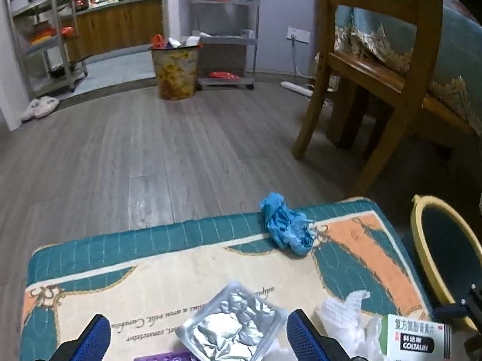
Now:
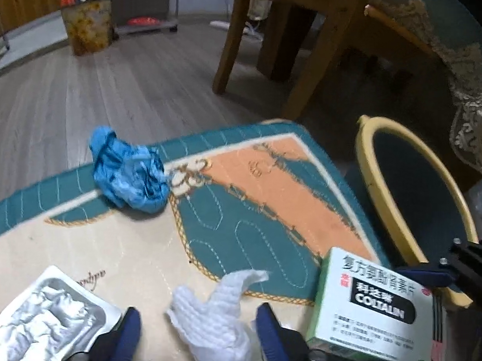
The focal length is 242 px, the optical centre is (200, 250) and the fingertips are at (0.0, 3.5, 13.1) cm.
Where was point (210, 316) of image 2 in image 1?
[348, 311]
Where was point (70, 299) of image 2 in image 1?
[255, 302]
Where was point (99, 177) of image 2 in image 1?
[273, 226]
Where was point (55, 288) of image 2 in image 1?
[245, 293]
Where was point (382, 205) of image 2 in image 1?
[425, 260]
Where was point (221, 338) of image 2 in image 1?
[351, 324]
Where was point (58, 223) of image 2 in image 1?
[235, 251]
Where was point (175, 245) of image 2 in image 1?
[314, 277]
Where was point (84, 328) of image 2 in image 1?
[270, 320]
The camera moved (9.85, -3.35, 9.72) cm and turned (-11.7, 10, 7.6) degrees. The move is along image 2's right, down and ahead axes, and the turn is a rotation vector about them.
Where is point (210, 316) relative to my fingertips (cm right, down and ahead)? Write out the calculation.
Match in image 1: (348, 311)
Lens distortion: too large to triangulate
Depth ≈ 11.8 cm
Right of the camera = (x − centre x) × depth ÷ focal length = (210 − 200) × 11.8 ÷ 242 = 0.5 cm
Down from the camera = (y − centre y) × depth ÷ focal length = (316 − 250) × 11.8 ÷ 242 = 3.2 cm
Offset = (right, down, depth) − fingertips = (0.5, 3.2, 11.8) − (0.0, 3.5, 13.1) = (0.5, -0.3, -1.3) cm
If I closed now, would that point be between the fingertips? yes
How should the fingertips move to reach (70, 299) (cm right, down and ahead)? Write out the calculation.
Match in image 1: (255, 302)
Lens distortion: too large to triangulate
Depth ≈ 13.7 cm
Right of the camera ≈ -8.3 cm
Down from the camera ≈ 3.1 cm
Offset = (right, down, depth) − fingertips = (-8.3, 3.1, 13.7) − (0.0, 3.5, 13.1) = (-8.3, -0.4, 0.6) cm
If I closed now, would that point be between the fingertips? no
